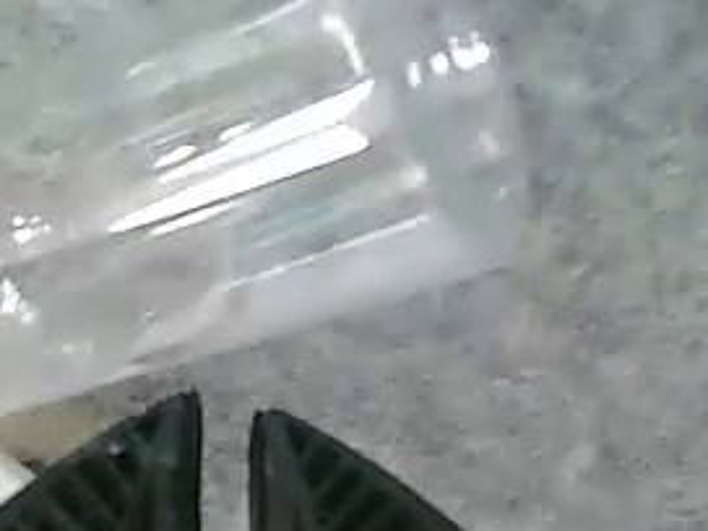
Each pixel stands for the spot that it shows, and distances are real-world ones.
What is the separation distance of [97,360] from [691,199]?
0.096m

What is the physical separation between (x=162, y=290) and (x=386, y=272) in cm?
3.5

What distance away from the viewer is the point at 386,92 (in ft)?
0.515

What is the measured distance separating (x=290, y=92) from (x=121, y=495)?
0.065 m

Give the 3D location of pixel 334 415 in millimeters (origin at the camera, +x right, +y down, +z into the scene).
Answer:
(-3, 24, 192)

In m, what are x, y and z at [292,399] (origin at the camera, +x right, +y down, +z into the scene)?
(-0.010, 0.022, 0.192)

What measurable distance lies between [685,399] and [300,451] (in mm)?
73

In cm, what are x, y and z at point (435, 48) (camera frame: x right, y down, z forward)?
(1.1, -2.8, 15.3)

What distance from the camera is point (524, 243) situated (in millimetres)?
168

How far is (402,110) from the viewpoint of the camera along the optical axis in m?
0.158

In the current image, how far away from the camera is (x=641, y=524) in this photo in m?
0.194

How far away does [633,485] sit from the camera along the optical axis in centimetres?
19.0

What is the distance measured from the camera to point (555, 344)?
177 mm

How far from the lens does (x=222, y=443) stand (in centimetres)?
20.2

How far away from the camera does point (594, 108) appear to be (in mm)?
154

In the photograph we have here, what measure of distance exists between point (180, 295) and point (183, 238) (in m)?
0.011

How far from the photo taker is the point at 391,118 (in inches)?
6.26
